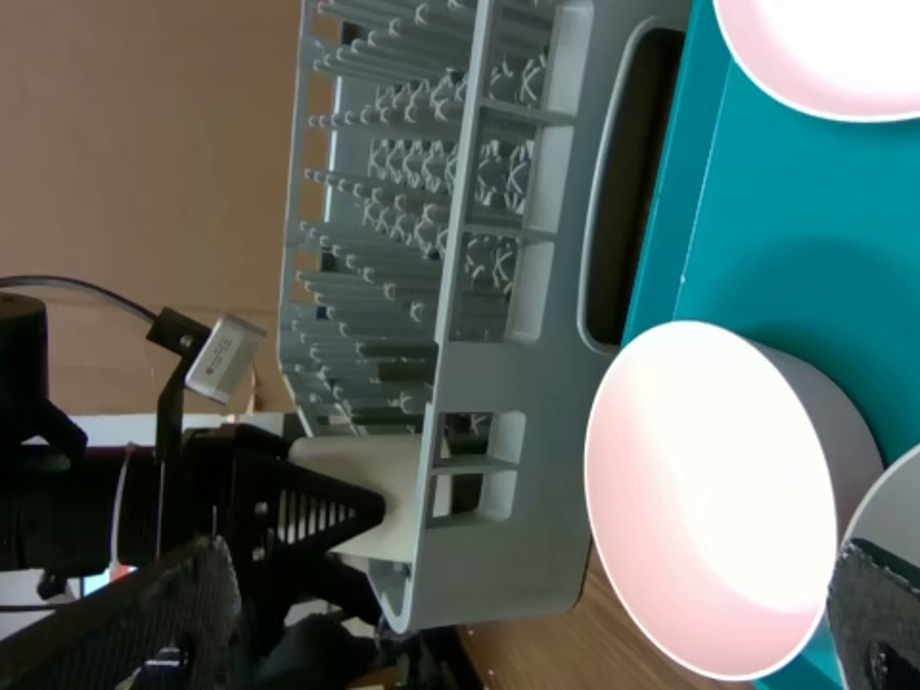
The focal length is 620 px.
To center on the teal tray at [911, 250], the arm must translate right.
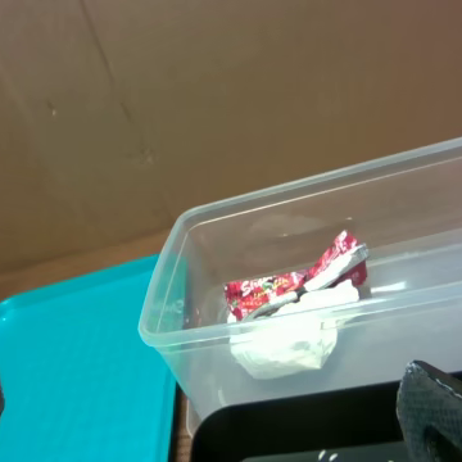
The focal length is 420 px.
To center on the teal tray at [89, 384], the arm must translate left.
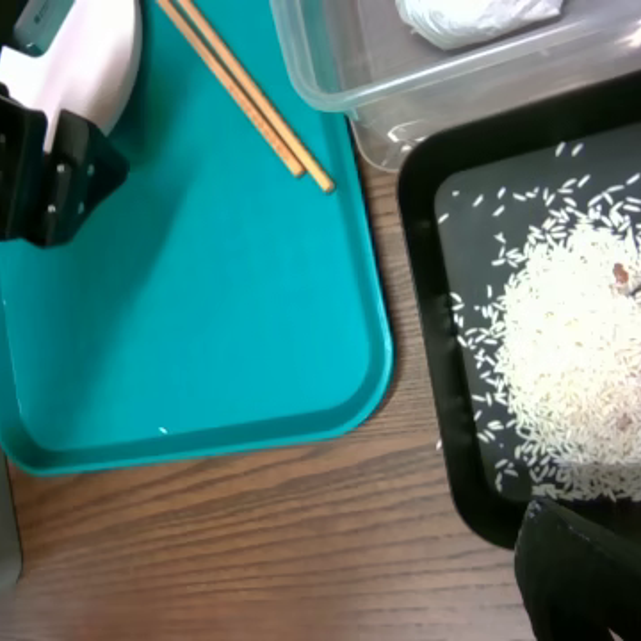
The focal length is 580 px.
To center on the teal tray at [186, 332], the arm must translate left.
